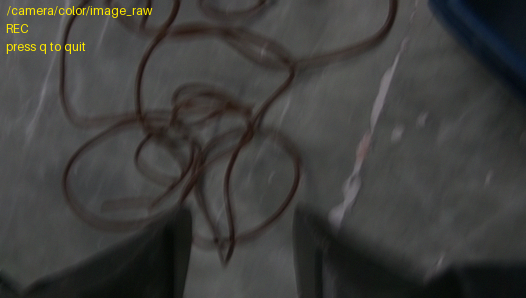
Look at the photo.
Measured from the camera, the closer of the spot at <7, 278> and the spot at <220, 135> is the spot at <220, 135>.
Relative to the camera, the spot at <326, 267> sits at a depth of 0.084 m.
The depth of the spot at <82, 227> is 0.224 m.
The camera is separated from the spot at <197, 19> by 0.164 m.
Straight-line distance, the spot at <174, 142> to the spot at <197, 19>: 0.054 m.
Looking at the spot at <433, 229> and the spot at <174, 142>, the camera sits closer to the spot at <433, 229>.
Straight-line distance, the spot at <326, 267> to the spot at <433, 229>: 0.063 m.
